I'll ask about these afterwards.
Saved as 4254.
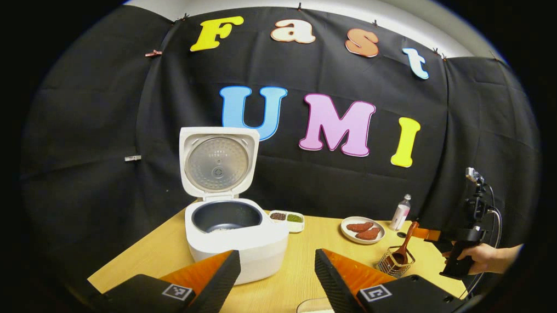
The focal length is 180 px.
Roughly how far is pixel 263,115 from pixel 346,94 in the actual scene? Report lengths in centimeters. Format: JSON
{"estimate_cm": 41.4}

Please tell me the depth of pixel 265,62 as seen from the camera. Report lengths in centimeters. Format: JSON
{"estimate_cm": 74.3}

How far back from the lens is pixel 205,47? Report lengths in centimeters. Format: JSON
{"estimate_cm": 72.7}

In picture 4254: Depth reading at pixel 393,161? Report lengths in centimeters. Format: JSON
{"estimate_cm": 76.8}

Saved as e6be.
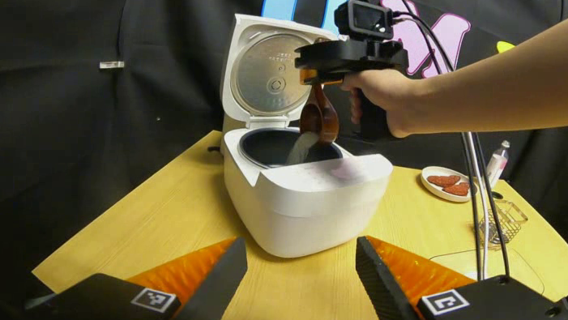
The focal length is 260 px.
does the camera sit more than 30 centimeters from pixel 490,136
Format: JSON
{"estimate": true}

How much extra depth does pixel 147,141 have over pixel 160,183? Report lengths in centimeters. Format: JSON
{"estimate_cm": 40.8}

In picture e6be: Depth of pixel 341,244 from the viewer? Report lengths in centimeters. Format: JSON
{"estimate_cm": 44.8}

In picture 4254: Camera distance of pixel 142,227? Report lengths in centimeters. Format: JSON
{"estimate_cm": 76.6}

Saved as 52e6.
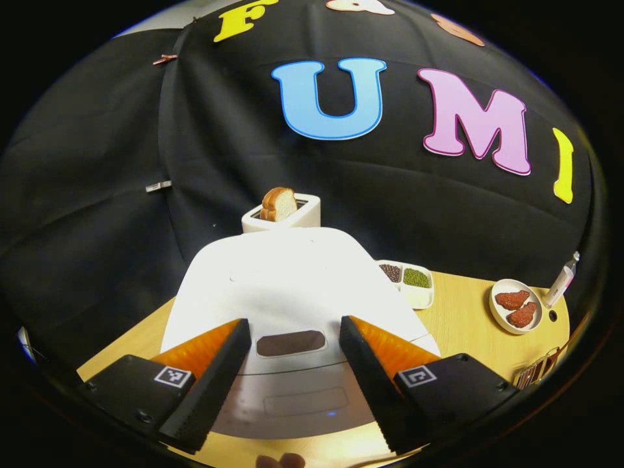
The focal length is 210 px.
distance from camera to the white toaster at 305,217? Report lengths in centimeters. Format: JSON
{"estimate_cm": 45.7}

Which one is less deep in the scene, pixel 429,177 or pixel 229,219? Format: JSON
{"estimate": "pixel 429,177"}

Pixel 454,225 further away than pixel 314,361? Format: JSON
{"estimate": true}

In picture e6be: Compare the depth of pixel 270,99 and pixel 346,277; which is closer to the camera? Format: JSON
{"estimate": "pixel 346,277"}

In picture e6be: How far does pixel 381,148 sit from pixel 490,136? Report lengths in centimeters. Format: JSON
{"estimate_cm": 45.4}

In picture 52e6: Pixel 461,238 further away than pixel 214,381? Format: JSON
{"estimate": true}

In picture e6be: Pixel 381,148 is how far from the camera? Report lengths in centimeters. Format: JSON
{"estimate_cm": 89.0}

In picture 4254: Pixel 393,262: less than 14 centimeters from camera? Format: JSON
{"estimate": false}

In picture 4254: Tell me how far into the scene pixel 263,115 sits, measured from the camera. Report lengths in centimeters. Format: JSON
{"estimate_cm": 78.7}

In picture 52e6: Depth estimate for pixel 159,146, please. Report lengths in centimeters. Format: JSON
{"estimate_cm": 57.6}

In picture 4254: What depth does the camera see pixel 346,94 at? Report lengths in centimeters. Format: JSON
{"estimate_cm": 74.5}

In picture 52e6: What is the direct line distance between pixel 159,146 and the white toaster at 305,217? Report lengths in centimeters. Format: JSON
{"estimate_cm": 67.5}

